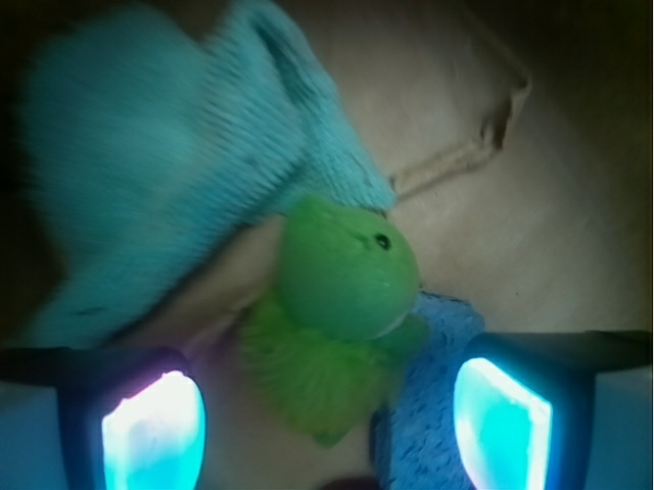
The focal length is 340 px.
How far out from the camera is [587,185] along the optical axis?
10.6 centimetres

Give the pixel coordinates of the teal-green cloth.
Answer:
(174, 163)

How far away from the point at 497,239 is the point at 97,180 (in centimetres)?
12.2

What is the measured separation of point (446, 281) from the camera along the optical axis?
0.357ft

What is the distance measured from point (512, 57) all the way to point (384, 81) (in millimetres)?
43

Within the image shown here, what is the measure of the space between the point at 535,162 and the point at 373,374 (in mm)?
85

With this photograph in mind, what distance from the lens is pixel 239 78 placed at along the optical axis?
0.09 meters

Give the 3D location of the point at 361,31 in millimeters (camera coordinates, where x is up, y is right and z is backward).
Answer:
(66, 15, -98)

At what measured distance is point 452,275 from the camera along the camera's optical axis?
0.356 feet

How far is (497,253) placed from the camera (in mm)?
107

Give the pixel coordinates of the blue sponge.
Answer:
(429, 408)

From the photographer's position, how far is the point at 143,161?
0.09 meters

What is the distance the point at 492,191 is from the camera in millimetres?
105

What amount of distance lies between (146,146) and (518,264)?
0.12 m

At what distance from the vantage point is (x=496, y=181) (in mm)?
105

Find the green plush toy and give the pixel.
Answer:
(337, 305)

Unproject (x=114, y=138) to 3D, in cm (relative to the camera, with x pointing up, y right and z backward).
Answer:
(3.1, -5.5, -9.1)
